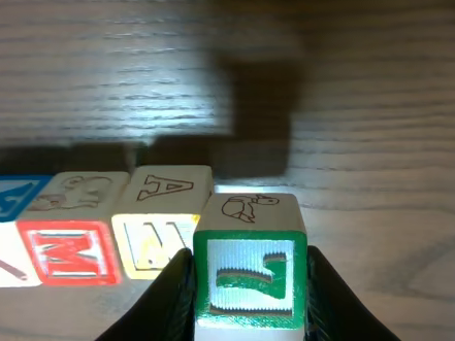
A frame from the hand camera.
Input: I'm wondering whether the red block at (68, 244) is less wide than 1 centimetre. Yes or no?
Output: no
